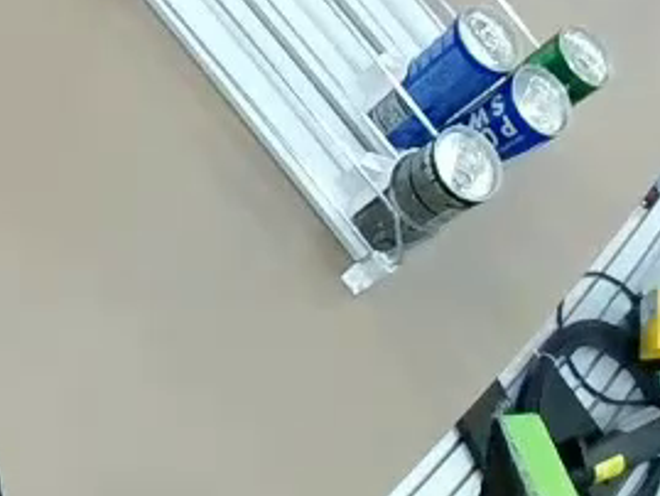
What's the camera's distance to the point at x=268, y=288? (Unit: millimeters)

617 millimeters.

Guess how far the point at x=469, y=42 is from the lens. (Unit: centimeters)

58.1 centimeters.

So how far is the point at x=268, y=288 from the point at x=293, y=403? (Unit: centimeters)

8.2 centimeters.

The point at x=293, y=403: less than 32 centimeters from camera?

No.

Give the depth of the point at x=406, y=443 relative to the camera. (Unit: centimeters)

63.2 centimeters.

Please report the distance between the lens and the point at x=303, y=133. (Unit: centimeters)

65.9 centimeters.

